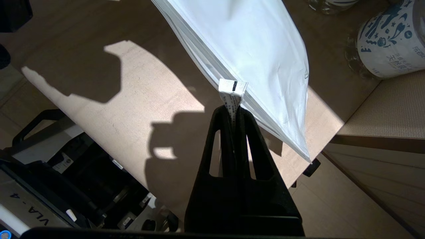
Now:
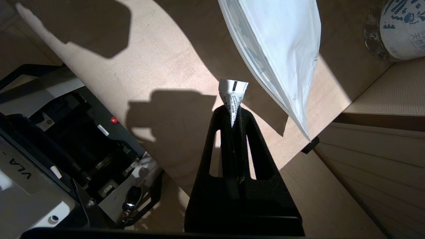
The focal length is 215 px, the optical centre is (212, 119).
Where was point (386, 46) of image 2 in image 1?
[367, 68]
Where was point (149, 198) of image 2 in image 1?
[168, 227]
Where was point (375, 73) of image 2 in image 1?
[364, 92]
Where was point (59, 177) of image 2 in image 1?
[74, 220]
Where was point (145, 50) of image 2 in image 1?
[138, 100]
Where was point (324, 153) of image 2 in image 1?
[343, 164]
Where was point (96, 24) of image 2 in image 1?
[94, 84]
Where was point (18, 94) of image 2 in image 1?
[40, 138]
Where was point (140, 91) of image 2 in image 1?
[136, 138]
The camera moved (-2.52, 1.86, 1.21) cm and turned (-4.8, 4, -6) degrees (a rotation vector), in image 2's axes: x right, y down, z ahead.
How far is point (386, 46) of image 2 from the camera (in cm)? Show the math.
Match in image 1: (367, 68)
Lens distortion: small
With the camera's turn undone = (367, 68) rotated by (4.8, -4, 6) degrees = (353, 67)
Shift in x = 353 - 386 = -33 px
Pixels from centre = 353 - 212 = 141 px
Depth = (focal length * move right - pixels from centre * move ahead) / shift = (215 * (-2.52) - 141 * 1.21) / (-33) = (-541.8 - 170.61) / (-33) = -712.41 / (-33) = 21.6 cm
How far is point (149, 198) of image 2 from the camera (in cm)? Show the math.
Match in image 1: (168, 227)
Lens distortion: small
With the camera's turn undone = (168, 227) rotated by (4.8, -4, 6) degrees = (144, 201)
Shift in x = 144 - 149 = -5 px, too small to triangulate
Depth ~ 75.4 cm
